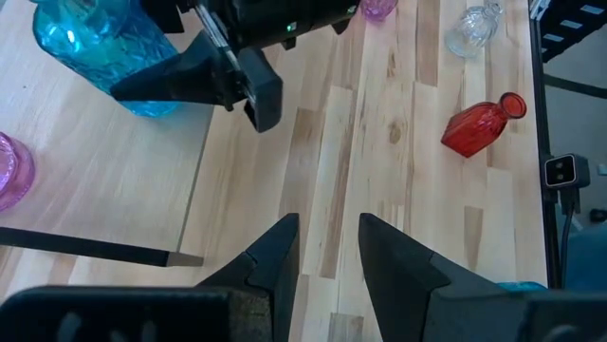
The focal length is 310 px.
Suppose something hits the teal vase at x=100, y=34 on the side next to the red vase at x=475, y=127. Does the teal vase at x=100, y=34 move right or left in the image?
A: right
B: left
Answer: B
Would moving the red vase at x=475, y=127 leftward in the camera view bring it horizontally closer to the ribbed pink vase at x=17, y=170?
A: yes
B: no
Answer: A
Turning the photo 90 degrees so its left edge becomes the bottom, would the ribbed pink vase at x=17, y=170 be above or below the gripper?
A: below
B: above
Answer: A
If the two were slid sideways, each keeping its distance from the camera, until they overlapped in the picture, which of the red vase at x=475, y=127 or the teal vase at x=100, y=34 would be on top?
A: the red vase
B: the teal vase
Answer: B
Which of the teal vase at x=100, y=34 or the red vase at x=475, y=127 has the larger y coordinate if y increases downward in the image?
A: the red vase
B: the teal vase
Answer: A
Would shifting the gripper slightly rightward, as seen by the camera, bring it nearer to the teal vase at x=100, y=34?
A: no
B: yes
Answer: A
